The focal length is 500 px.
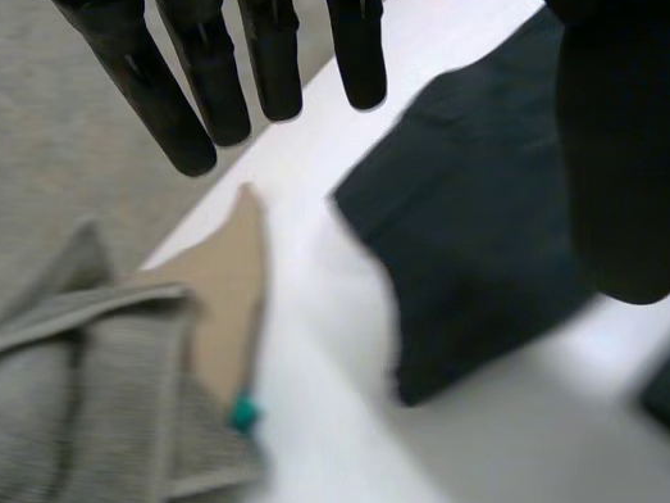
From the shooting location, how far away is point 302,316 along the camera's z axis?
0.38 meters

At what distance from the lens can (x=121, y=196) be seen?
629 millimetres

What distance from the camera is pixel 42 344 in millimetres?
323

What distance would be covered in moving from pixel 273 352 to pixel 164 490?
124mm

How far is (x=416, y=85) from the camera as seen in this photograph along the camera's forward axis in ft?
1.66

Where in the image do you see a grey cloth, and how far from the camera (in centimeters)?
(67, 429), 29.4 centimeters

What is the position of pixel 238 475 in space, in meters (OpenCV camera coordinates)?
(-0.055, 0.128, 0.289)

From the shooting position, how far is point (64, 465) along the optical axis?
0.28m

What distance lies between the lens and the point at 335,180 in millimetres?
480

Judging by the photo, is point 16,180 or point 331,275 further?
point 16,180

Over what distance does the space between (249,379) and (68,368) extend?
11.6 cm

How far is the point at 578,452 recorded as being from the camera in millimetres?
227

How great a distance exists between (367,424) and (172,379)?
0.12 metres

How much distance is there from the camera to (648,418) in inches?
8.66

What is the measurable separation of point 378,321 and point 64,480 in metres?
0.20

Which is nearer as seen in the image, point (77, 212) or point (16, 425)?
point (16, 425)

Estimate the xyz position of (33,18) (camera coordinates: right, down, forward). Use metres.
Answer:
(-0.307, -0.238, 0.526)
